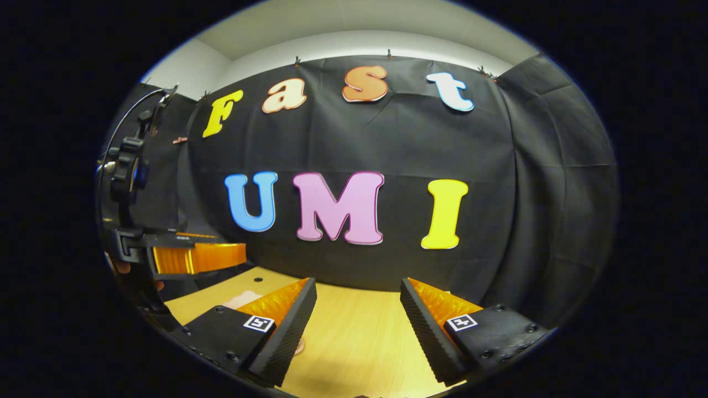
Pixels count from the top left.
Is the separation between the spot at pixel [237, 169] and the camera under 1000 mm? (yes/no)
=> Yes
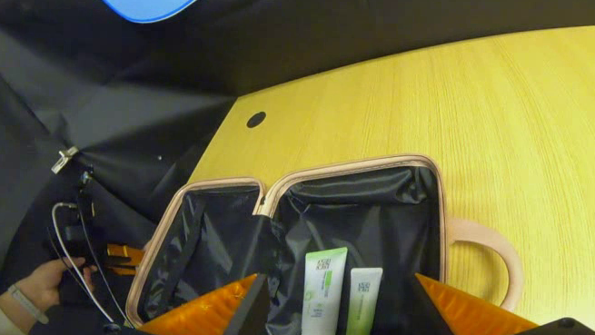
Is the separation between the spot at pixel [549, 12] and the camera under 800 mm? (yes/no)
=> Yes
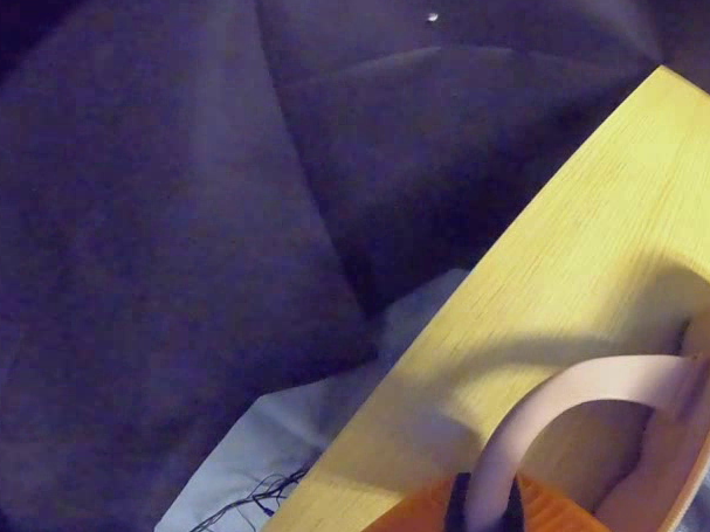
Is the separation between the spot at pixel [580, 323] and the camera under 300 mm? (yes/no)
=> Yes
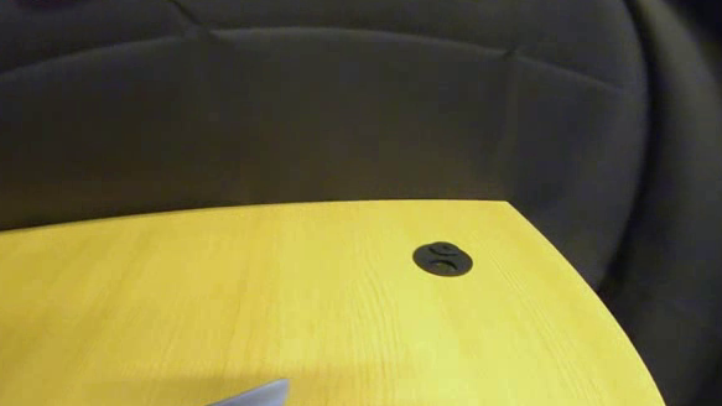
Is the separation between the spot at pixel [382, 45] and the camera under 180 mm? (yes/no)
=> No
